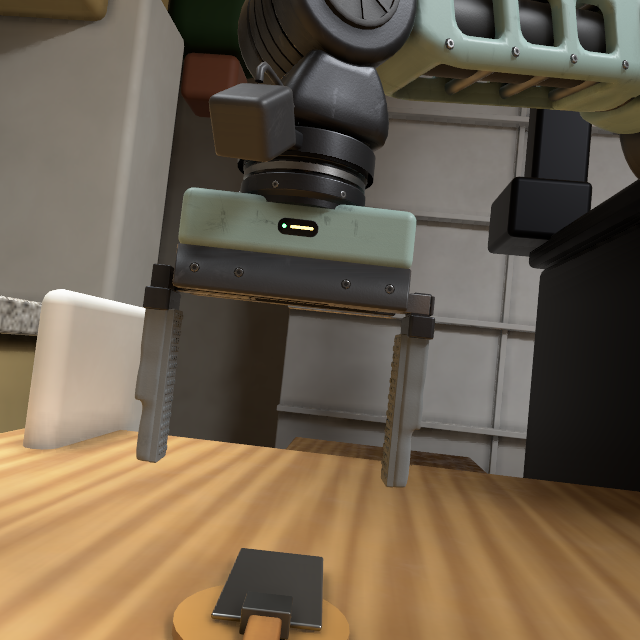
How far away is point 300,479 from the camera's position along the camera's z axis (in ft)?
2.166

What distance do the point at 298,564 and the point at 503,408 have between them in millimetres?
2861

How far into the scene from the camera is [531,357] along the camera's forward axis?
9.993 ft

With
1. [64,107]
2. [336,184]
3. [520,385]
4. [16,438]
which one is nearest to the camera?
[336,184]

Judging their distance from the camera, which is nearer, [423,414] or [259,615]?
[259,615]

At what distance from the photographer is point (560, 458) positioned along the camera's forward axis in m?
1.482

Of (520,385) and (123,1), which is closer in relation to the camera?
(123,1)

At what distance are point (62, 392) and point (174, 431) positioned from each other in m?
3.520

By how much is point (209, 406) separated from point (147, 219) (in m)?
2.418

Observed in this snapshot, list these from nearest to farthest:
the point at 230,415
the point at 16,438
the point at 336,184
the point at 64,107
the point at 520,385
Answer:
the point at 336,184 → the point at 16,438 → the point at 64,107 → the point at 520,385 → the point at 230,415

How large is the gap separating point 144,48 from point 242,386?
2675 millimetres

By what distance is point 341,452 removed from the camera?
1.909m

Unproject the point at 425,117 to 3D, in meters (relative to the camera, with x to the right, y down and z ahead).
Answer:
(0.570, -1.095, 3.127)

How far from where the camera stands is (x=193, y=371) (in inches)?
160.79

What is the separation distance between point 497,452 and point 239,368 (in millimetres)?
1852

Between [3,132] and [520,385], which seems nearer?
[3,132]

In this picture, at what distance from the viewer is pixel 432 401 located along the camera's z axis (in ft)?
10.064

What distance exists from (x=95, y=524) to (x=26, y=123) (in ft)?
5.244

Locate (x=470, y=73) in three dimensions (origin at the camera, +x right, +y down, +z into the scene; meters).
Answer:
(0.089, -0.145, 0.341)

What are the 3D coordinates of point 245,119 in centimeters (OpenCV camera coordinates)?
(-2.6, -7.0, 20.3)

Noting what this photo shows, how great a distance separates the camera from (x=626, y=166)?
307.6 cm

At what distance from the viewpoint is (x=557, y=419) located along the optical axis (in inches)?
60.37

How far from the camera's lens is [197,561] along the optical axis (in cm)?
38.1
